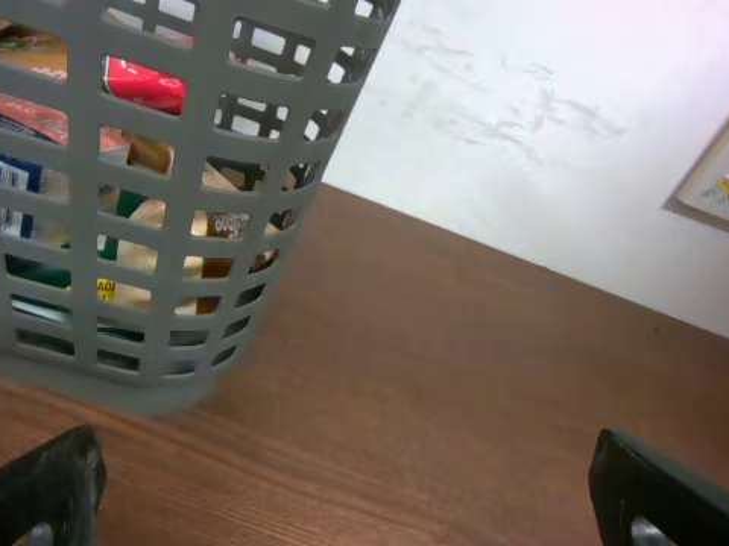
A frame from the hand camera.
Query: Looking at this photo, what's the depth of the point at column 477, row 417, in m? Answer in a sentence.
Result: The point at column 477, row 417 appears at a camera distance of 0.373 m.
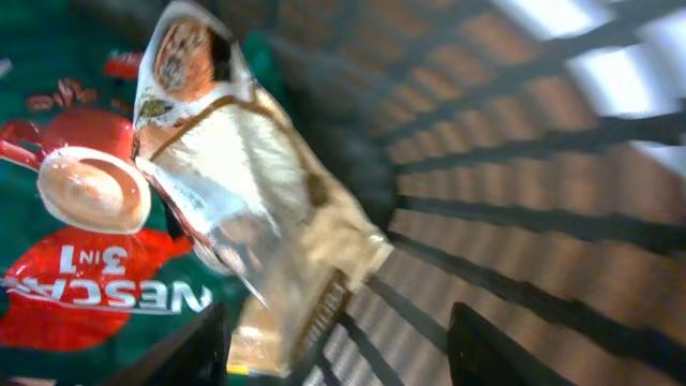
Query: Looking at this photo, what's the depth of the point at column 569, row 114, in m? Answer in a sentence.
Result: The point at column 569, row 114 appears at a camera distance of 0.124 m.
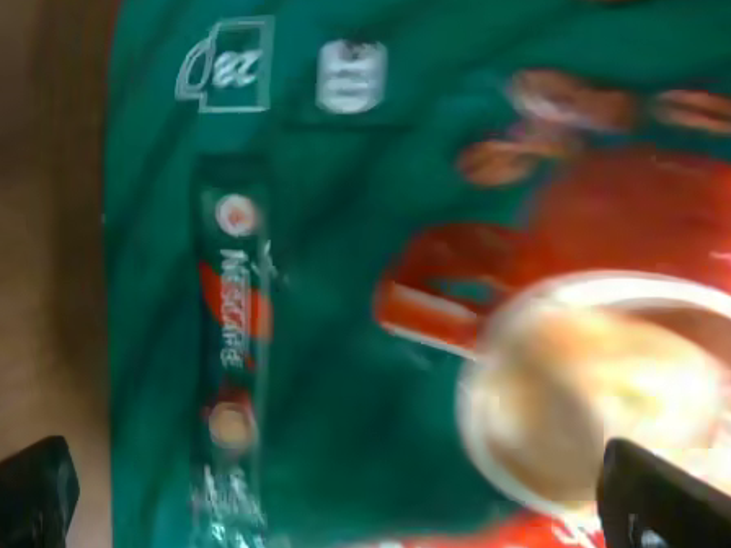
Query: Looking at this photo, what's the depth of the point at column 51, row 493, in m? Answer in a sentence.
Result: The point at column 51, row 493 appears at a camera distance of 0.085 m.
